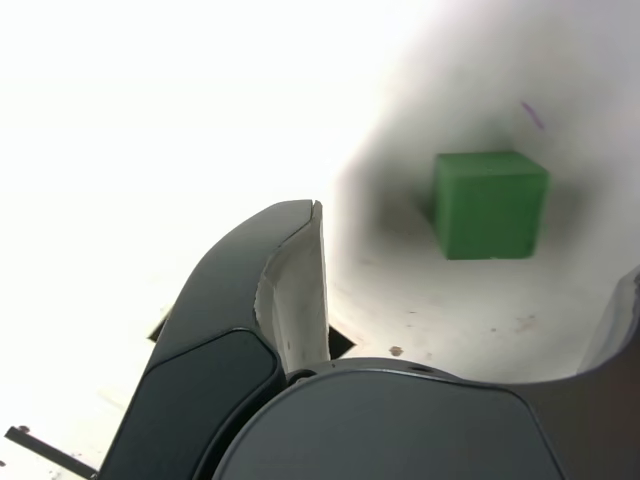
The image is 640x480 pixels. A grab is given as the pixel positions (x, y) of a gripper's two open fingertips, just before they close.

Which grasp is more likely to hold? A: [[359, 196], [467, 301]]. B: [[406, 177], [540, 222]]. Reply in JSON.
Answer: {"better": "B", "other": "slips"}

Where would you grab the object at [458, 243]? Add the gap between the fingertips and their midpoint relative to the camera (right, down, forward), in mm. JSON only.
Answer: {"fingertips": [[402, 214], [555, 176]], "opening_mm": 75, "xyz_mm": [81, -22, 196]}

